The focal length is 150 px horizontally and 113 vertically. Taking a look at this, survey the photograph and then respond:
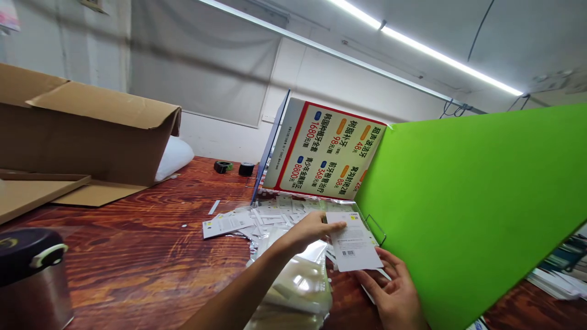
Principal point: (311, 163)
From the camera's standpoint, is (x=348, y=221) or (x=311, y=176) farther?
(x=311, y=176)

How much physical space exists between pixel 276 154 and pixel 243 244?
482 mm

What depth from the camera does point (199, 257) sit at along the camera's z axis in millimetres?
360

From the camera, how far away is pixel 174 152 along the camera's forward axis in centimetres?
74.1

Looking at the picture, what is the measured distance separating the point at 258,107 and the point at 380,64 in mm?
1623

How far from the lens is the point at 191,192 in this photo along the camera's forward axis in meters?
0.645

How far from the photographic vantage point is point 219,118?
1697mm

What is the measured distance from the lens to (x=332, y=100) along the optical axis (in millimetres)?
2013

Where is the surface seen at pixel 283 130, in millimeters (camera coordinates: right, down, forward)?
(-132, -201, 674)

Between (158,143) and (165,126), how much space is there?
9.3cm

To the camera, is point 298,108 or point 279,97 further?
point 279,97

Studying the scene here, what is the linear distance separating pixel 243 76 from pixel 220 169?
1460 mm

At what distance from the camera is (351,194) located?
2.873 ft

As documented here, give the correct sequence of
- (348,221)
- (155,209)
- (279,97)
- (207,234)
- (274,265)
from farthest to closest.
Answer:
(279,97), (155,209), (207,234), (348,221), (274,265)

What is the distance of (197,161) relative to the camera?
41.78 inches

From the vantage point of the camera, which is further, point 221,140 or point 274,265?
point 221,140

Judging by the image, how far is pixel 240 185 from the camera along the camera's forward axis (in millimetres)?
824

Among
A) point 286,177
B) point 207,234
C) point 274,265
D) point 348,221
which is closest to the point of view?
point 274,265

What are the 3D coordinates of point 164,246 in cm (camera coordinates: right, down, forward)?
(-37.8, 28.0, 37.0)

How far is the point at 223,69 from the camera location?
1.462 meters

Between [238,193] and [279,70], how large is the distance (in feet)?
6.002

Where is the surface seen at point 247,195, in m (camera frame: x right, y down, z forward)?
(-0.318, 0.212, 0.715)

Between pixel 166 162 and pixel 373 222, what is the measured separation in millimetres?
995
